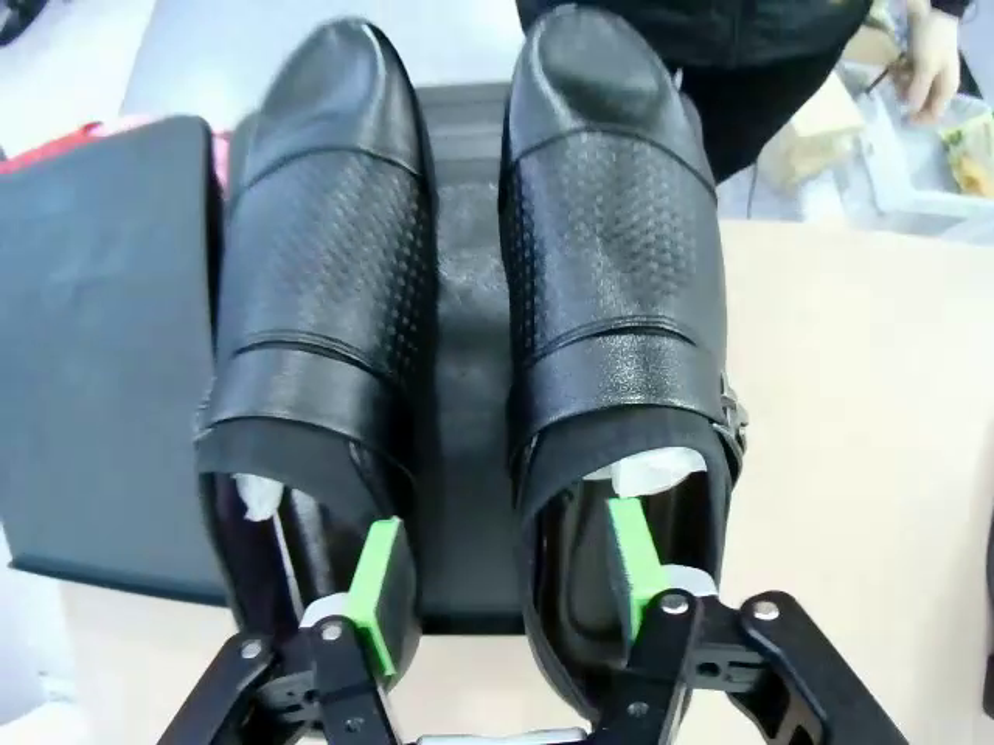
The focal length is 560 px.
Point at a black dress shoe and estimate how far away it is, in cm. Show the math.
Position in the image: (609, 208)
Edges: (515, 368), (724, 350)
Size in the image = sqrt((724 - 515)^2 + (368 - 350)^2) = 210 px
True size ≈ 6.5 cm
Depth = focal length * true size / size in the image = 560 * 6.5 / 210 = 17.3 cm
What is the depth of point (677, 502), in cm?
18.8
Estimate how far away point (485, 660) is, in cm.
31.7
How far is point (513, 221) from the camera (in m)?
0.192
